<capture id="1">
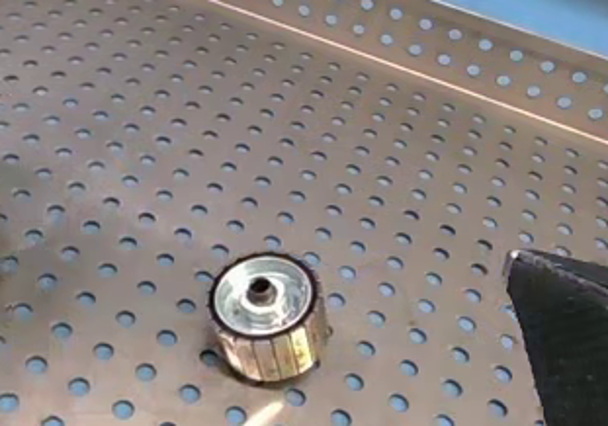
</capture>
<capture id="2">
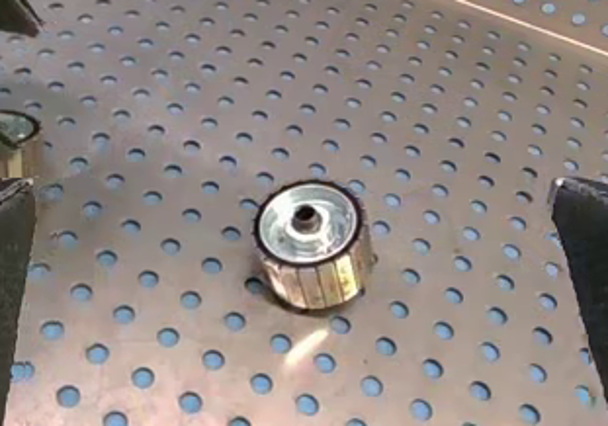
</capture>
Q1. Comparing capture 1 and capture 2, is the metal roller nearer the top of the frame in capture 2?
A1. yes

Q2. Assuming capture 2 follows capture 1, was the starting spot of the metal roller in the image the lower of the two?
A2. yes

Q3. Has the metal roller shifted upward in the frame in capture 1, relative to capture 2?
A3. no

